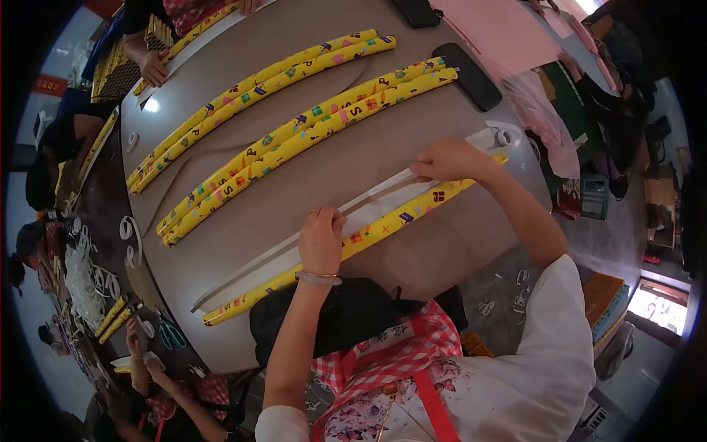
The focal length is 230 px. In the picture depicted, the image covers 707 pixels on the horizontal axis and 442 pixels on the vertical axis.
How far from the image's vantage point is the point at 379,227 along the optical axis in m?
0.354

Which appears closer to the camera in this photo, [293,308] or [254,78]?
[293,308]

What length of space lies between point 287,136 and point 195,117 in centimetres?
22.9

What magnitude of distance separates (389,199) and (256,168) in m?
0.233

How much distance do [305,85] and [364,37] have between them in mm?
155

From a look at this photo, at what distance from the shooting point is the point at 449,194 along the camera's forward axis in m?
0.345

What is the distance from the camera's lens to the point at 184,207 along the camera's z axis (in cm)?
35.9

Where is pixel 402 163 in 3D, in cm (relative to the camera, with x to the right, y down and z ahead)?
(8.3, -9.9, 36.7)

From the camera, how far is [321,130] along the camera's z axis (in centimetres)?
34.9

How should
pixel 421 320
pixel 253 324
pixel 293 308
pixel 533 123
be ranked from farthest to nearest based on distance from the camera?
1. pixel 533 123
2. pixel 421 320
3. pixel 253 324
4. pixel 293 308

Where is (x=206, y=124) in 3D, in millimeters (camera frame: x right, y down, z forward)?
(-290, -193, 349)

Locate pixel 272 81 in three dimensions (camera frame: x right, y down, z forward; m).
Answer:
(-0.148, -0.258, 0.337)

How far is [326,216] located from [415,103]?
25.4cm

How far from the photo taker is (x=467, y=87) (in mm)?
351

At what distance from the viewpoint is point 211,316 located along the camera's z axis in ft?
1.239

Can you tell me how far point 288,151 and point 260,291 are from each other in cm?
24.9

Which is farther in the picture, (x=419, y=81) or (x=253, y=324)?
(x=253, y=324)

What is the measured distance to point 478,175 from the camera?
10.08 inches

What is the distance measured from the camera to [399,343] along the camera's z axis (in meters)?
0.428

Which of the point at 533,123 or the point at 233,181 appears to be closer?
the point at 233,181

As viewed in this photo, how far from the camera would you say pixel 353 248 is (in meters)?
0.360

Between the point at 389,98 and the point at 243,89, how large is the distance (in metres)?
0.276

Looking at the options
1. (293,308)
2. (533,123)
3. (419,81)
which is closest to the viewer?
(293,308)
